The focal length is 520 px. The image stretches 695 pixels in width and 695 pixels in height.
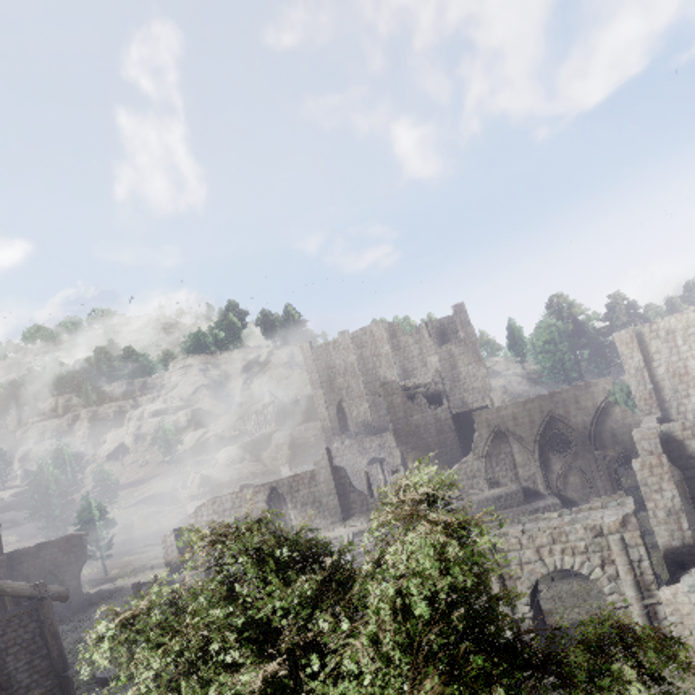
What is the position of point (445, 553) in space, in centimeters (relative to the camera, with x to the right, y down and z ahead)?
(108, 226, 545)

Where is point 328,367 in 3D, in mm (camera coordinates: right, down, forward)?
(-1969, 2672, 62707)

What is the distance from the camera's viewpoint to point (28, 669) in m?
18.5

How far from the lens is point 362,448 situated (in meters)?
56.5

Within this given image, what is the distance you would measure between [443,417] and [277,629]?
142 ft

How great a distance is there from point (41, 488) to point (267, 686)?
229 ft

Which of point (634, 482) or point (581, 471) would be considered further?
point (634, 482)

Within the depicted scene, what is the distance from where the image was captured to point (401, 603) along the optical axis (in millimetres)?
5637

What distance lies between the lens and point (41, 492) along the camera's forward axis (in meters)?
65.1

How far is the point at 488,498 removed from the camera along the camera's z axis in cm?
3430

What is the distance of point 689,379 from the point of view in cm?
3228

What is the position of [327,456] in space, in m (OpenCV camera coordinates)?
(-1.44, 8.78, 40.78)

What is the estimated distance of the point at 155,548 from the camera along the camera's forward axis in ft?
203

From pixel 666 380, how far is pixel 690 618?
21.5 meters

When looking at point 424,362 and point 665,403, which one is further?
point 424,362

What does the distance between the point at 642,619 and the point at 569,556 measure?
114 inches

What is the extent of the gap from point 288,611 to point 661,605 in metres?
14.8

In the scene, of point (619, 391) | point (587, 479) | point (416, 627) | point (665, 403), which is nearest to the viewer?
point (416, 627)

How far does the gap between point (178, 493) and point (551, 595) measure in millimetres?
65654

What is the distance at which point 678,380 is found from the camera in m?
32.6

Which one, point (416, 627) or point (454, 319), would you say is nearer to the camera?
point (416, 627)

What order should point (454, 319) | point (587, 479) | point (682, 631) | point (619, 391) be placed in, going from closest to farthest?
1. point (682, 631)
2. point (587, 479)
3. point (619, 391)
4. point (454, 319)

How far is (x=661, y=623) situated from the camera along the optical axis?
16061 millimetres
